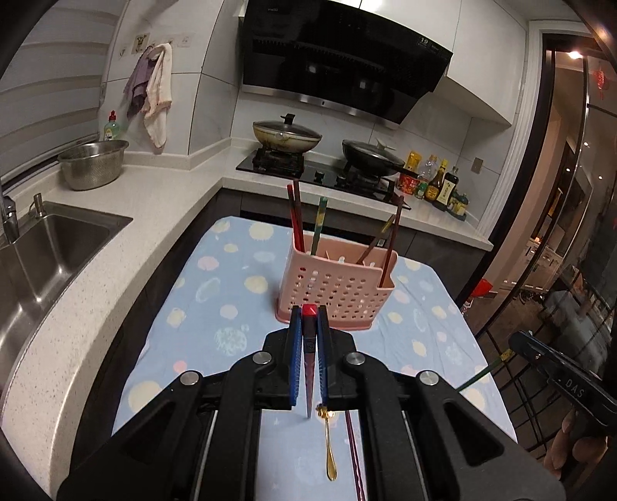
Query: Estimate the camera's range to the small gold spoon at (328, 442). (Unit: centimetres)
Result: 23.0 centimetres
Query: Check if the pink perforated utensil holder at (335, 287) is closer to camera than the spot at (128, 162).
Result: Yep
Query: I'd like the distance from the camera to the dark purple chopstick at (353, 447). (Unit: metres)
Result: 0.228 metres
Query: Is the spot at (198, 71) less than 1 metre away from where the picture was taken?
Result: Yep
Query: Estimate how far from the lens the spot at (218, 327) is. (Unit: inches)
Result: 13.4 inches
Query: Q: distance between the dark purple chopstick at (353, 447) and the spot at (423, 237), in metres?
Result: 0.895 metres
